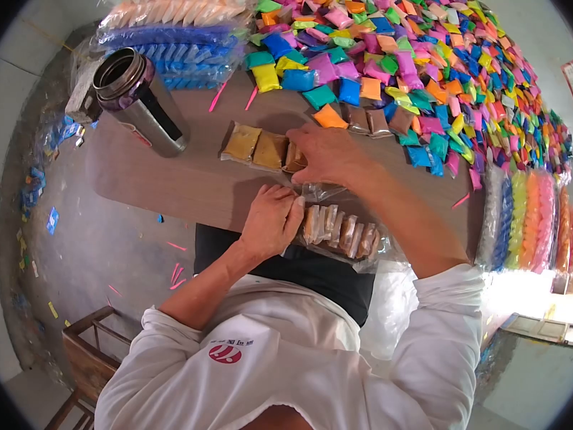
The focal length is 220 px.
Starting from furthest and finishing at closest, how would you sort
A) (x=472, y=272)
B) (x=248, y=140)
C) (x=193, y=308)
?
(x=248, y=140), (x=193, y=308), (x=472, y=272)

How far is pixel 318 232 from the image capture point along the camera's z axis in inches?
12.35

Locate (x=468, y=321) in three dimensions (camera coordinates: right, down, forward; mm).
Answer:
(209, 124, 165)

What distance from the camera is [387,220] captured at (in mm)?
258

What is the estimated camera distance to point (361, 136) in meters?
0.40

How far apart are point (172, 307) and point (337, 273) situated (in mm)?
357

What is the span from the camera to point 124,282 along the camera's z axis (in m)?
0.87

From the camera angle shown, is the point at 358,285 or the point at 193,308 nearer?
the point at 193,308

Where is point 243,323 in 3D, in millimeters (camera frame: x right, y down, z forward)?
(-70, 173, 318)

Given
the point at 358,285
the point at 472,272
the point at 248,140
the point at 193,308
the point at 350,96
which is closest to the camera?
the point at 472,272

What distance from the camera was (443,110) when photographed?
0.40m

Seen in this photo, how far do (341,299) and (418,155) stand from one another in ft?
1.19

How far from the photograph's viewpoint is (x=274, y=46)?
1.173ft

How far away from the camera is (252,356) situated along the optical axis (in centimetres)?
23.2

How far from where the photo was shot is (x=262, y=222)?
31.2 centimetres

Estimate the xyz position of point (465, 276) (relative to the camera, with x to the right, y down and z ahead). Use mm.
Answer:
(215, 75, 192)

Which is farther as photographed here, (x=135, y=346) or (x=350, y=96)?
(x=350, y=96)

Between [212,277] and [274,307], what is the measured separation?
11.6cm

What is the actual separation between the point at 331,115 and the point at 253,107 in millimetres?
150

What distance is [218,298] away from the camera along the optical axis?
1.064 ft

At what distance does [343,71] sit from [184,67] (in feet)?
1.07

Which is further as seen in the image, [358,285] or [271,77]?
[358,285]

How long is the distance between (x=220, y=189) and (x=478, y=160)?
2.200 ft
